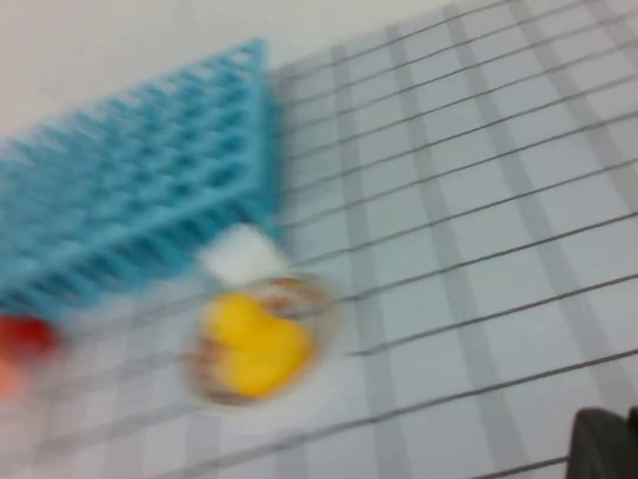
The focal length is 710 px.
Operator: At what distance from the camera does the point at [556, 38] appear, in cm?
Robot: 47.4cm.
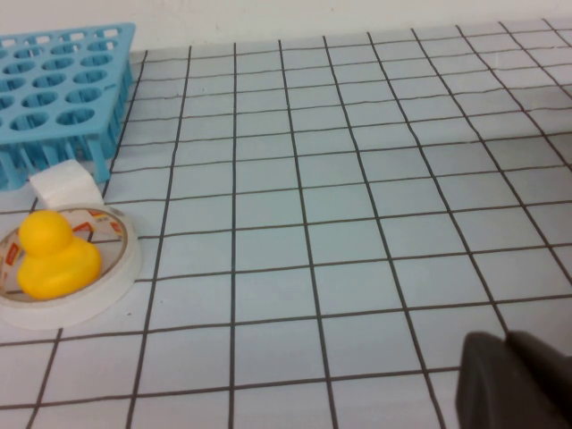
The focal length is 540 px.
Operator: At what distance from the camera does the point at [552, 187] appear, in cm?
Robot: 36.9cm.
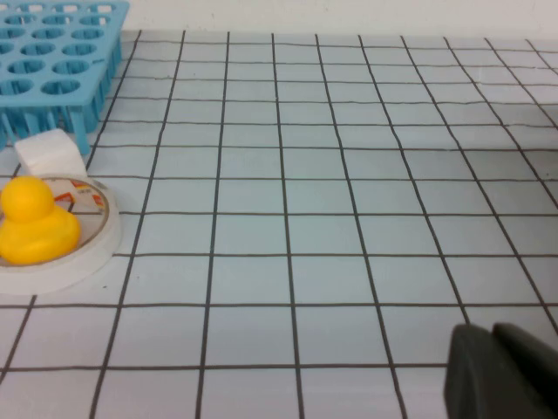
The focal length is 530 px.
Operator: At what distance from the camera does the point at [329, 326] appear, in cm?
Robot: 28.3cm.
